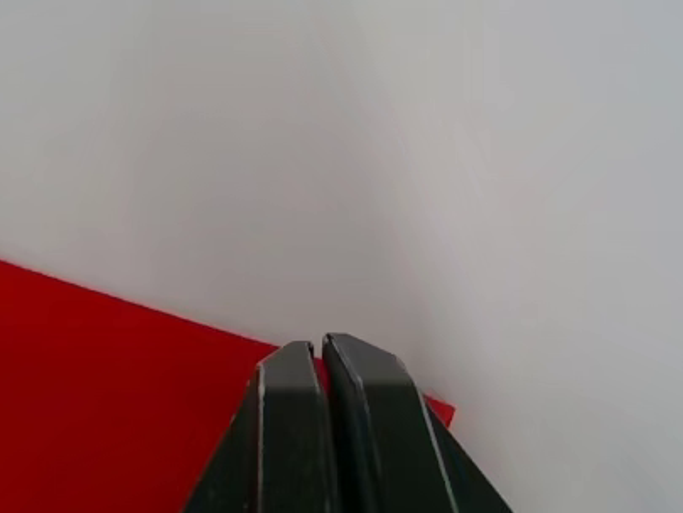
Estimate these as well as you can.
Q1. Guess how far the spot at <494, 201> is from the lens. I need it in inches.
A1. 5.0in

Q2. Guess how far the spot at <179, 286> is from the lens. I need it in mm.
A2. 133mm

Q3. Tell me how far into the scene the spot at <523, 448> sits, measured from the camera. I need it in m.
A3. 0.109m

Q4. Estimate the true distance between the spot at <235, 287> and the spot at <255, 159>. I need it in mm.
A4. 29mm

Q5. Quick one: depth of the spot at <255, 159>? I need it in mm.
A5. 140mm

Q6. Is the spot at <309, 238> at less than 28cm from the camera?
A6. yes

